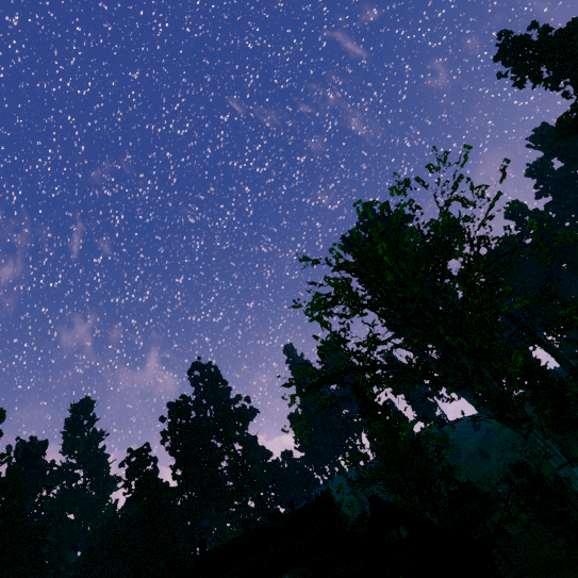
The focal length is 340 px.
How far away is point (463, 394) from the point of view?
1278cm

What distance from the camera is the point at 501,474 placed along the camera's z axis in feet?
211

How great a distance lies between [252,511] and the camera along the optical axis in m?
69.0

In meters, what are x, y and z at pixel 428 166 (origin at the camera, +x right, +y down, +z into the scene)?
(5.92, -5.24, 15.00)

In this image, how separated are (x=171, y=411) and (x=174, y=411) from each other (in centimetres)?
202

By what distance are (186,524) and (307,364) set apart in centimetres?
6602

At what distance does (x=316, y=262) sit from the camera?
14133mm

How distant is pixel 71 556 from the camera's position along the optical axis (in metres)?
75.1

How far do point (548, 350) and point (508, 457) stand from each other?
2514 cm

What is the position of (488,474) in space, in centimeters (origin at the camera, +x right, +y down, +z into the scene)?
(3833, 3593, 6778)

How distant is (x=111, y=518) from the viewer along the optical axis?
74.5 m

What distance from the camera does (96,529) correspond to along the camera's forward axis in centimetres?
7237

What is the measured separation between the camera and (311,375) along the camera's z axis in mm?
14522

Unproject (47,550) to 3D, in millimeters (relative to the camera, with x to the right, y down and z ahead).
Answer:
(-53286, 57622, 71490)

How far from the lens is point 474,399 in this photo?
41.1 ft
